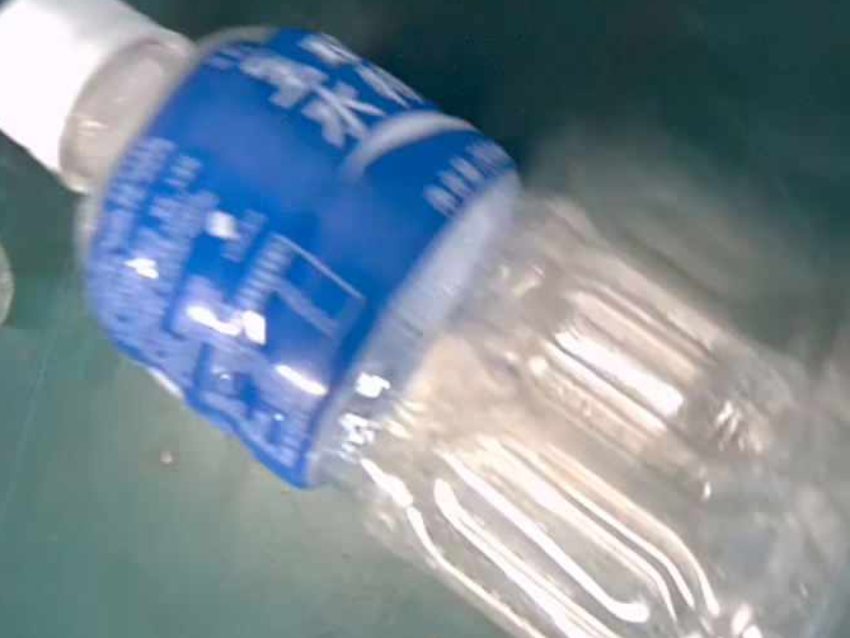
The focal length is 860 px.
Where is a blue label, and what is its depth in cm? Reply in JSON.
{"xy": [296, 176], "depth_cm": 12.5}
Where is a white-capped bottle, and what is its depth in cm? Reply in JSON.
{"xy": [398, 318], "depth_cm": 12.6}
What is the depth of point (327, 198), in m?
0.125
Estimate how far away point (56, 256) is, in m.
0.204
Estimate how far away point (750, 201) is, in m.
0.159
